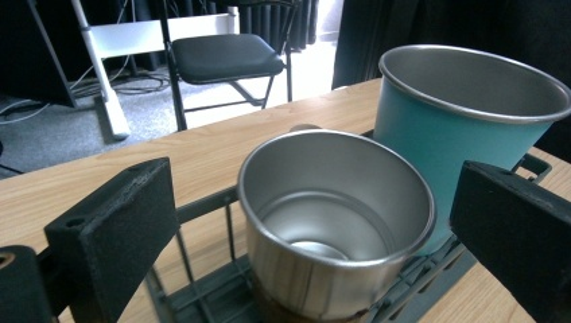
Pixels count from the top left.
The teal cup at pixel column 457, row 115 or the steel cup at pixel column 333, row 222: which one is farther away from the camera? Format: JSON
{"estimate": "steel cup"}
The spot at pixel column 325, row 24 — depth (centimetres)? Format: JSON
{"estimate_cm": 245.2}
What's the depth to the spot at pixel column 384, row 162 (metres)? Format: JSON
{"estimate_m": 0.145}
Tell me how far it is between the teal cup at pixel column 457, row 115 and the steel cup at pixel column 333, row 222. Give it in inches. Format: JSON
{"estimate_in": 3.3}
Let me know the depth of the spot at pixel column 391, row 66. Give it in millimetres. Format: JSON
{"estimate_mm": 165}
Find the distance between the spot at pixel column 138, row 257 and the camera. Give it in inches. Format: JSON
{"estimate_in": 2.8}
